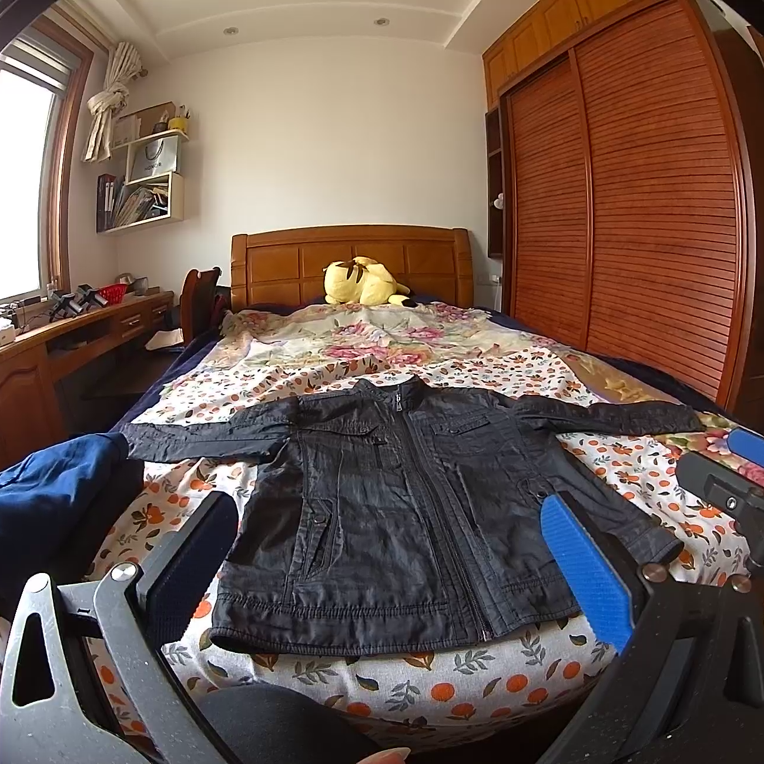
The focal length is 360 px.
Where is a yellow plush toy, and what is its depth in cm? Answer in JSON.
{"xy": [365, 283], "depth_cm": 182.7}
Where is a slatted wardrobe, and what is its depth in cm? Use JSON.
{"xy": [645, 205], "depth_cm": 81.8}
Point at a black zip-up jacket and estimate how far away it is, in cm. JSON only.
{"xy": [398, 506], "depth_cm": 46.1}
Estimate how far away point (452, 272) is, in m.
2.098
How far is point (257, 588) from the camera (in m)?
0.293
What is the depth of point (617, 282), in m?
1.042
